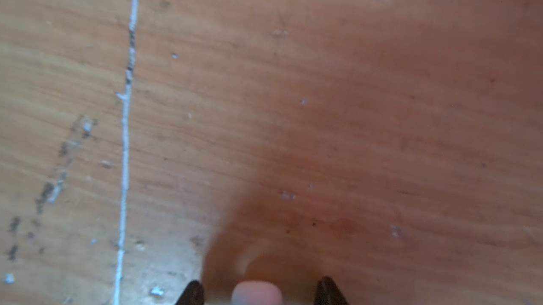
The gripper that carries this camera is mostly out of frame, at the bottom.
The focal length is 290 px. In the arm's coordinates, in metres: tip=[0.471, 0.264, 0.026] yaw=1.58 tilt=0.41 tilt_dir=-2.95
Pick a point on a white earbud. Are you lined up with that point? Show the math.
White earbud: pixel (258, 295)
Where the gripper would land: (258, 290)
Error right in the picture ≈ 0.000 m
Error up in the picture ≈ -0.002 m
Picture right, in the arm's axes = (cos(yaw), sin(yaw)) = (cos(1.58), sin(1.58)) = (-0.009, 1.000)
Picture up, in the arm's axes = (-sin(yaw), cos(yaw)) = (-1.000, -0.009)
Move = error right * picture right + error up * picture up = 0.000 * (-0.009, 1.000) + (-0.002) * (-1.000, -0.009) = (0.002, 0.000) m
New position = tip + move = (0.471, 0.264) + (0.002, 0.000) = (0.473, 0.264) m
Distance to move = sqrt(0.002^2 + 0.000^2) = 0.002 m
Lined up (within 0.02 m)? 0.002 < 0.02, so yes
